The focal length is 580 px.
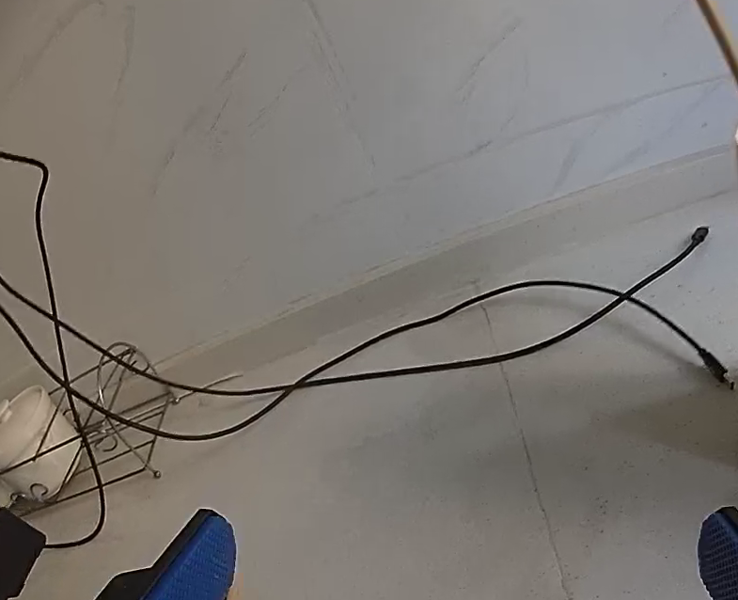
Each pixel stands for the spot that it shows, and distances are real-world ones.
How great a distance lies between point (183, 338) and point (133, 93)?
21.8cm

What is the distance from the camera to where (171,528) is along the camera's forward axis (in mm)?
386

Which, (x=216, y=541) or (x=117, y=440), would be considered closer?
(x=216, y=541)

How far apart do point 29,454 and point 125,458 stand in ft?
0.309

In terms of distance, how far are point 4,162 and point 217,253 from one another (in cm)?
20.9

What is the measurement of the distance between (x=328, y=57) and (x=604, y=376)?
0.277 meters

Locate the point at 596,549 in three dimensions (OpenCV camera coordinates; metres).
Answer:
(0.104, 0.117, 0.237)

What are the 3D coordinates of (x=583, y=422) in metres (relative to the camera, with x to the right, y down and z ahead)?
(0.119, 0.068, 0.301)

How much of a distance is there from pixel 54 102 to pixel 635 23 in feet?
1.421

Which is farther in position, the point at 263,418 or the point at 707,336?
the point at 263,418

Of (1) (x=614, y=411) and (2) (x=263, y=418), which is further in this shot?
(2) (x=263, y=418)

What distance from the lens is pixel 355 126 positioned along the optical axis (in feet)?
1.321

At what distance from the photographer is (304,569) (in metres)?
0.306

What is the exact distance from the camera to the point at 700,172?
403 mm

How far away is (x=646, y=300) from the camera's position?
0.354 m

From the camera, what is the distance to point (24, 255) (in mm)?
450

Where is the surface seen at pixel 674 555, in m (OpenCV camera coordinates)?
(0.135, 0.114, 0.214)

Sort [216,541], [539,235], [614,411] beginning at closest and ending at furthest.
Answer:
[216,541]
[614,411]
[539,235]

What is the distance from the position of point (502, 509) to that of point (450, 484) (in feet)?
0.123

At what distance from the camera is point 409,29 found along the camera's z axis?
364mm

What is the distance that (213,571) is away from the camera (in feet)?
0.328

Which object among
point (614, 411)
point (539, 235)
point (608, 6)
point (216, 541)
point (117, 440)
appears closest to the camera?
point (216, 541)

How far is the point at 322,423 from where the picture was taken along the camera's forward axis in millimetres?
404
